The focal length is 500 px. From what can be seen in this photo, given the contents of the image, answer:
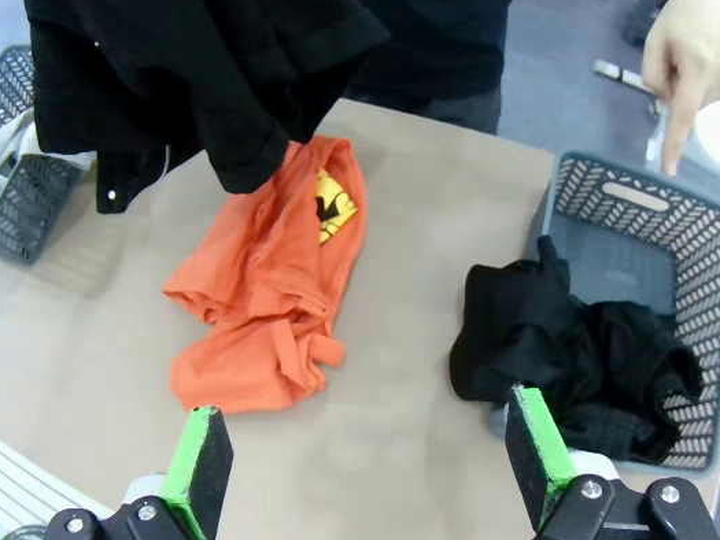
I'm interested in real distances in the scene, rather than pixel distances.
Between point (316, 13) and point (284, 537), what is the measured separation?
0.491 meters

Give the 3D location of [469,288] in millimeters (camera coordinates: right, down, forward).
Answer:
(105, 18, 468)

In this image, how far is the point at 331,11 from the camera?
0.340 metres

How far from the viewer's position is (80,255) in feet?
1.947

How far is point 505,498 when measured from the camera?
472mm

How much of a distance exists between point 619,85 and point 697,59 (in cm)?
185.2

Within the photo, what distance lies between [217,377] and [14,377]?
12.60 inches

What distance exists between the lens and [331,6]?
336mm

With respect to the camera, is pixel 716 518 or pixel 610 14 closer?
pixel 716 518

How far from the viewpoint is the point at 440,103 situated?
800 mm

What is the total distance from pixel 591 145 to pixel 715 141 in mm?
1102

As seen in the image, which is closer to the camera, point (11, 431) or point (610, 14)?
point (11, 431)

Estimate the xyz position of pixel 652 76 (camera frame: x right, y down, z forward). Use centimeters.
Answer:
(21.6, -14.8, 30.9)

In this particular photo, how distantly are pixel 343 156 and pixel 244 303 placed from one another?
200 millimetres

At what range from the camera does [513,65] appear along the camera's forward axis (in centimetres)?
182.6

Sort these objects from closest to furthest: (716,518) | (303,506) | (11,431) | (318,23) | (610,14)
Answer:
1. (318,23)
2. (303,506)
3. (11,431)
4. (716,518)
5. (610,14)

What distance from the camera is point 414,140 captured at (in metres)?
0.632

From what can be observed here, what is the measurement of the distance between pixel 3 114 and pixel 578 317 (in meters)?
0.868

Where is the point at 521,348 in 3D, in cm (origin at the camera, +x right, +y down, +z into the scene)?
(13.3, 6.5, 39.3)

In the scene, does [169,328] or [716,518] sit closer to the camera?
[169,328]

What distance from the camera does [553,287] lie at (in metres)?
0.409

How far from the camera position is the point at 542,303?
15.94 inches

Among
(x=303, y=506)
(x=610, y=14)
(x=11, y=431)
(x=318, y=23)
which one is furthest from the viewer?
(x=610, y=14)
